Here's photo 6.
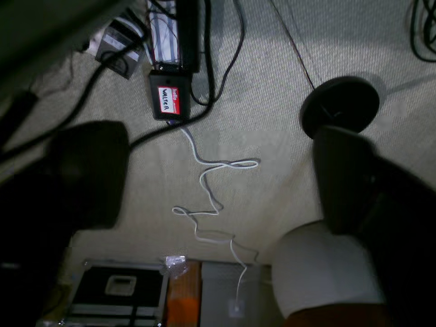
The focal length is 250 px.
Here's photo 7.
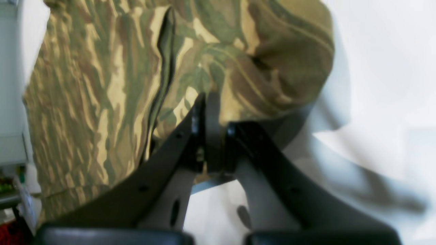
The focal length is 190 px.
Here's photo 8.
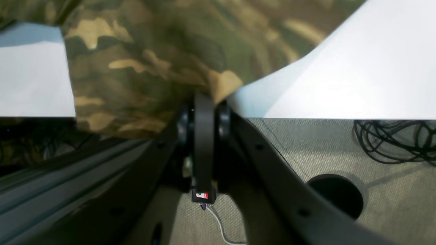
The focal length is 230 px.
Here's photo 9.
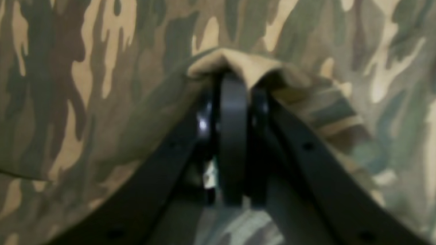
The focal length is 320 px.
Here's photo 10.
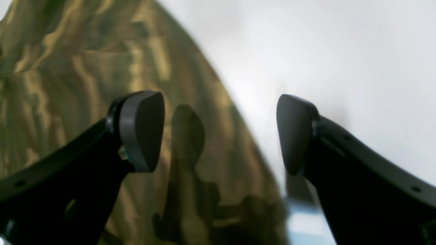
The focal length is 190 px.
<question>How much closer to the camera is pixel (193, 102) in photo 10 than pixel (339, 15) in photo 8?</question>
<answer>3.1 centimetres</answer>
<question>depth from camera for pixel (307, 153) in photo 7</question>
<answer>11.2 centimetres</answer>
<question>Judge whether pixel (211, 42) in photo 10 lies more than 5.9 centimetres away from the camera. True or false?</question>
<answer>true</answer>
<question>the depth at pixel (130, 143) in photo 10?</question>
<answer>7.2 centimetres</answer>
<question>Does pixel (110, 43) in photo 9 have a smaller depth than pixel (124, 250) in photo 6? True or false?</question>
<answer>true</answer>
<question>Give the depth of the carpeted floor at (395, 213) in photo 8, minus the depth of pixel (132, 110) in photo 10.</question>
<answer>76.3 centimetres</answer>
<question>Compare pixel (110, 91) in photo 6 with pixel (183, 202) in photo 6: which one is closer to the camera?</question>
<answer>pixel (110, 91) in photo 6</answer>
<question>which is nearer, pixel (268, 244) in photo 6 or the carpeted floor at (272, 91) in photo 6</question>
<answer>the carpeted floor at (272, 91) in photo 6</answer>
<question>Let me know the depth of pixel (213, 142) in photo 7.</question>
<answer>9.5 centimetres</answer>
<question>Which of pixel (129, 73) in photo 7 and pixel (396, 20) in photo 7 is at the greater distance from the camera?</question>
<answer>pixel (129, 73) in photo 7</answer>
